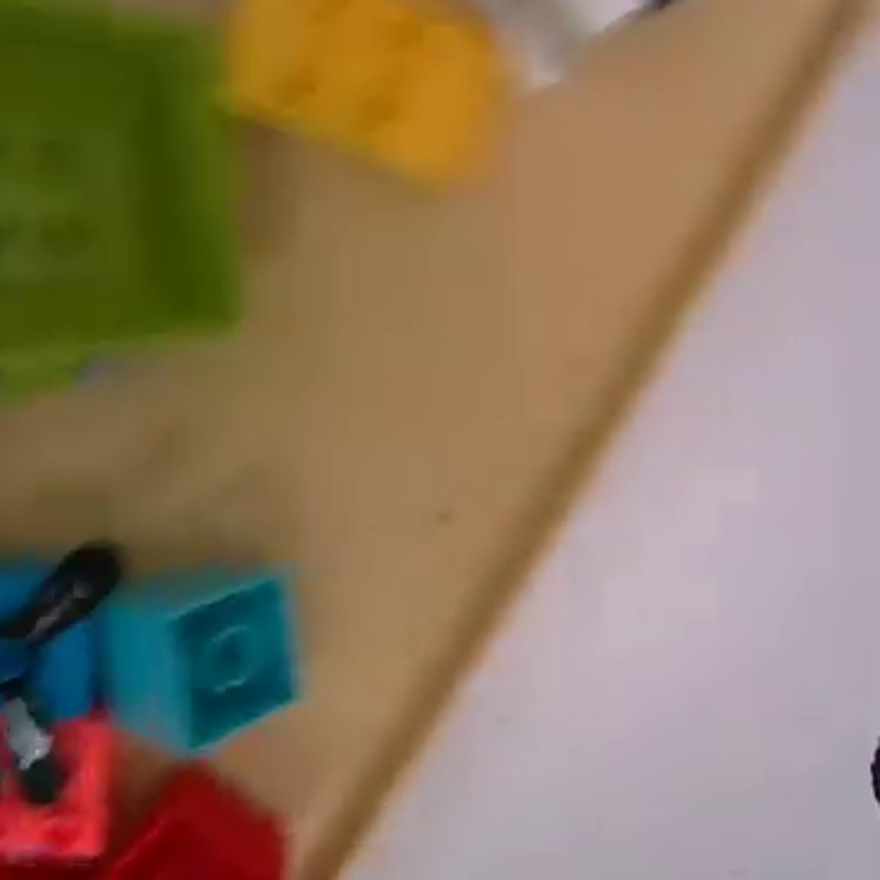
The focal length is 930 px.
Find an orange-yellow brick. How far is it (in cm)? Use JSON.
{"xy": [364, 65], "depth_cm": 19.0}
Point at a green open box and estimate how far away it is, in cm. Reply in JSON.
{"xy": [62, 164], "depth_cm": 17.3}
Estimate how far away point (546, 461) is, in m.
0.222
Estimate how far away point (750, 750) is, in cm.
23.4
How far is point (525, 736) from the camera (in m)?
0.230
